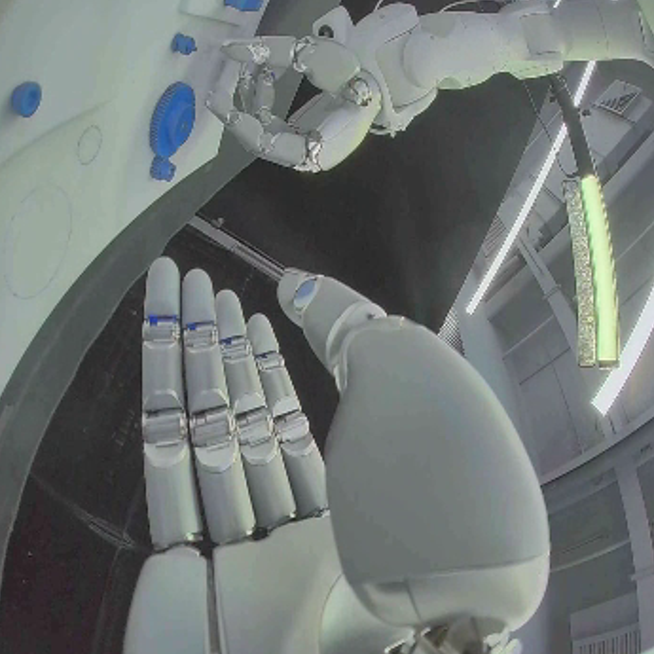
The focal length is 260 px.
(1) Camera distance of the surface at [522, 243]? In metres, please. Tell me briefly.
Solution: 2.14 meters.
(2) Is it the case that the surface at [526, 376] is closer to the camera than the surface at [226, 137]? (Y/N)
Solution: N
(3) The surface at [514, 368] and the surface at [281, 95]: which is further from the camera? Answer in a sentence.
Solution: The surface at [514, 368] is deeper.
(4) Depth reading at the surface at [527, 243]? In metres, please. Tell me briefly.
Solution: About 2.09 meters from the camera.
